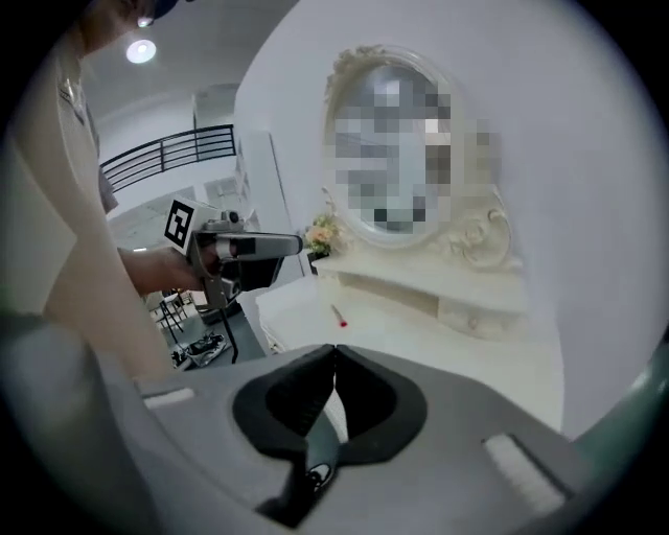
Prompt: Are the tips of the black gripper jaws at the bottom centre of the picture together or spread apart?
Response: Together

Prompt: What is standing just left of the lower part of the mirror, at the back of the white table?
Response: It is a small bunch of flowers in a dark pot.

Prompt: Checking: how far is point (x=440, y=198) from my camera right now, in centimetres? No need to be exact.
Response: 36 cm

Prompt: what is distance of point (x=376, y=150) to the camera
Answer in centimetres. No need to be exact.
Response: 48 cm

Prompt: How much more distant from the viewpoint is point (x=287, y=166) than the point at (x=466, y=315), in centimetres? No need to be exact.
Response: 77 cm

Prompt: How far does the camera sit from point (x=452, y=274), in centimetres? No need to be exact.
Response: 36 cm

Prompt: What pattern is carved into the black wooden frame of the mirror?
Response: The frame is white or cream, not black.

